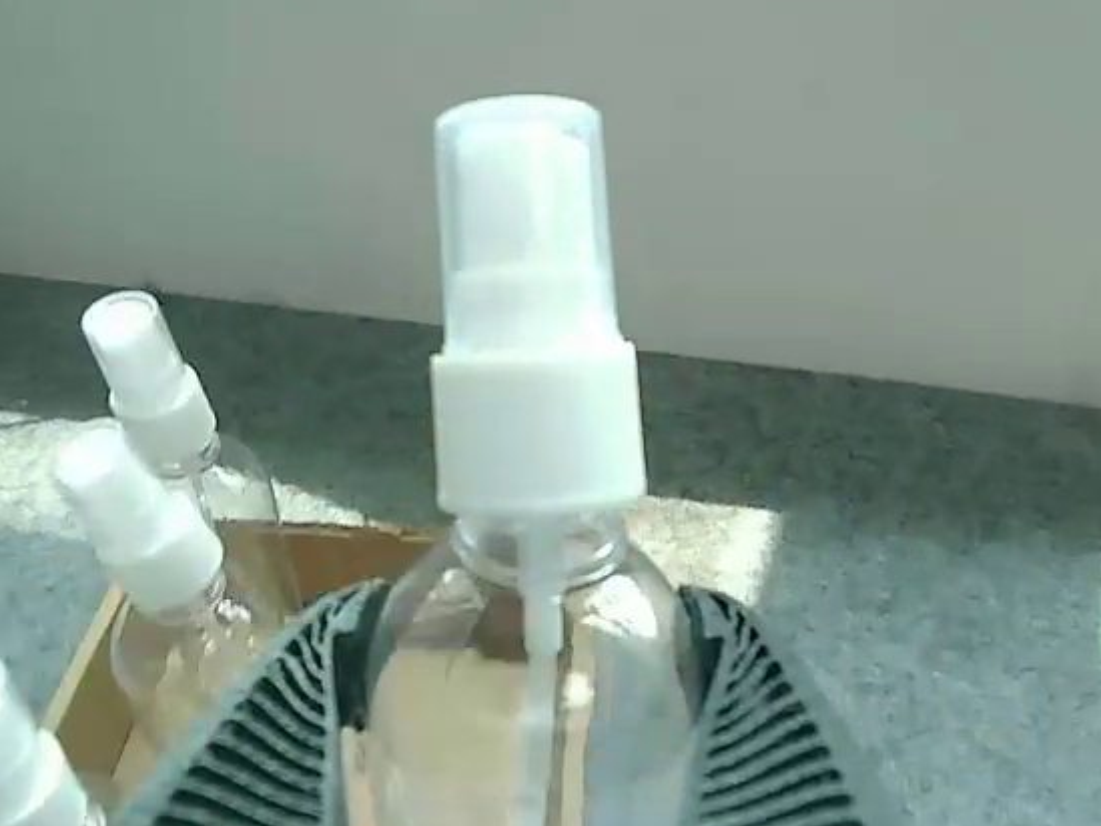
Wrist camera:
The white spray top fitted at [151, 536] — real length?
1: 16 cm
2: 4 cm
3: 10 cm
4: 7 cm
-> 2: 4 cm
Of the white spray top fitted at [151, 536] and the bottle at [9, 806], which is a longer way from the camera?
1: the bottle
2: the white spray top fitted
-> 2: the white spray top fitted
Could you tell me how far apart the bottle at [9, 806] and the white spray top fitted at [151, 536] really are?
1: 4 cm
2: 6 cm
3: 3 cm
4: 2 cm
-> 2: 6 cm
